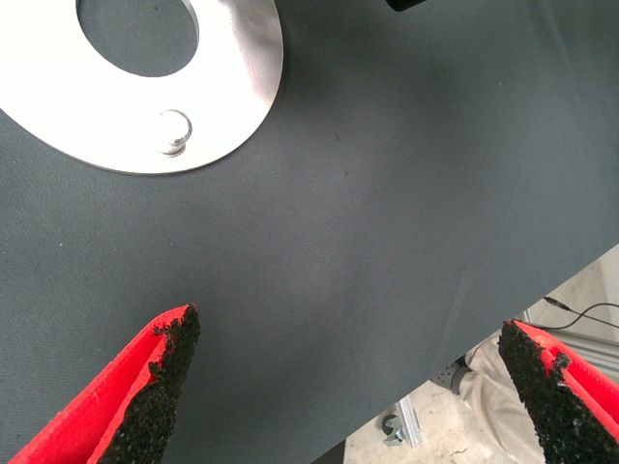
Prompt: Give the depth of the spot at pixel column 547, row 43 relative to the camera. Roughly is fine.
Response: 31 centimeters.

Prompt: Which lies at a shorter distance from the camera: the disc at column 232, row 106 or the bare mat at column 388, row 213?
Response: The disc.

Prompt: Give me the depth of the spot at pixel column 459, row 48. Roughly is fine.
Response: 26 centimeters.

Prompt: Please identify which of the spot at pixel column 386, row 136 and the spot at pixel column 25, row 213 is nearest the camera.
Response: The spot at pixel column 25, row 213.

